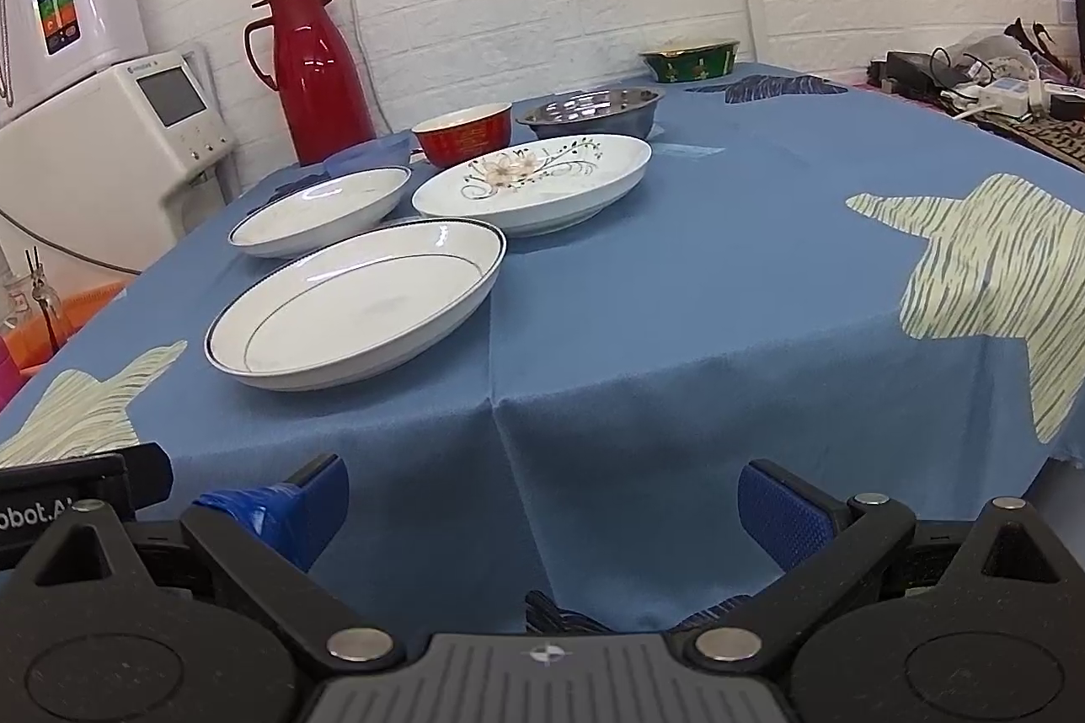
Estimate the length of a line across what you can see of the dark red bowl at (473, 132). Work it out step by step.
Real span ~ 9.3 cm
Edge pixels: (422, 149), (510, 118)
Span in the image = sqrt((510 - 422)**2 + (149 - 118)**2) = 93 px
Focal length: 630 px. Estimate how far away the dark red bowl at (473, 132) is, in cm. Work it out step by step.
Distance from the camera = focal length * real span / span in the image = 630 * 9.3 / 93 = 63.0 cm
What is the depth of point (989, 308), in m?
0.247
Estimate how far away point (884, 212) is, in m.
0.340
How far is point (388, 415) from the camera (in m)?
0.263
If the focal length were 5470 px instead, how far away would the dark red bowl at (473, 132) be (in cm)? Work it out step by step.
Distance from the camera = focal length * real span / span in the image = 5470 * 9.3 / 93 = 547.0 cm
